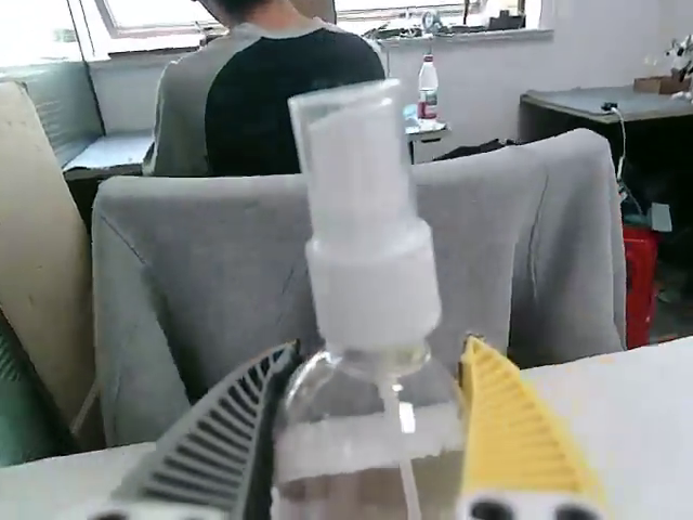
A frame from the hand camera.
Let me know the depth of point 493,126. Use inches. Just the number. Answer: 92.1
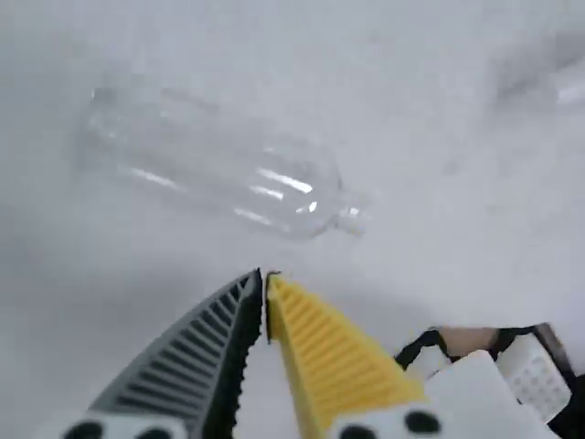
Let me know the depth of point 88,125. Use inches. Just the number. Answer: 7.0
